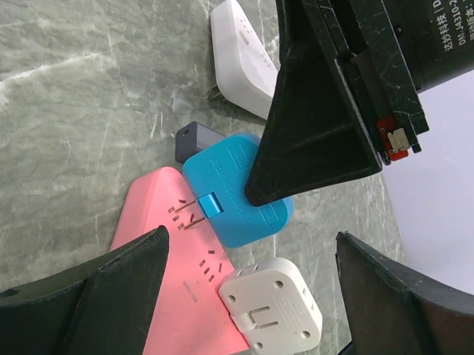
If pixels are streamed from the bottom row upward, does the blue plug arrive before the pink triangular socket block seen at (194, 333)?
no
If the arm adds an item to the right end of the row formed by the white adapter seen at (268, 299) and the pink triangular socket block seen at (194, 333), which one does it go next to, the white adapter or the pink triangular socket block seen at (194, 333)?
the white adapter
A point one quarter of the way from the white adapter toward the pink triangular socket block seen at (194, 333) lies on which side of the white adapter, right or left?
left
